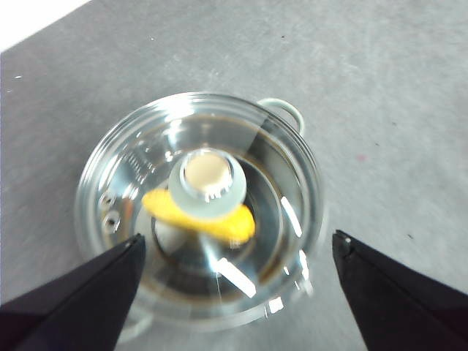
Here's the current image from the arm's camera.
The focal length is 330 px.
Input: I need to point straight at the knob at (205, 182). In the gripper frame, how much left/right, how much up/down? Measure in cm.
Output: Left by 2.9 cm; down by 3.2 cm.
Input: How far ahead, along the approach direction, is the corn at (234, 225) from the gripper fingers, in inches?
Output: Roughly 8.4 in.
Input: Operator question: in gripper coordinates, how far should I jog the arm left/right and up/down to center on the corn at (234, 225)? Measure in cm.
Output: Left by 0.6 cm; down by 11.0 cm.
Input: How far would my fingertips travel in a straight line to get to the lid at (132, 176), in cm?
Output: Roughly 25.9 cm.
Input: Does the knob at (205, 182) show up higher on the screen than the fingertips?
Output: Yes.
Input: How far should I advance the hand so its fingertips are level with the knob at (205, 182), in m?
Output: Roughly 0.146 m.
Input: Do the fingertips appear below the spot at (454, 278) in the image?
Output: No.
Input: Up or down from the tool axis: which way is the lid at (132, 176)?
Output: Down.
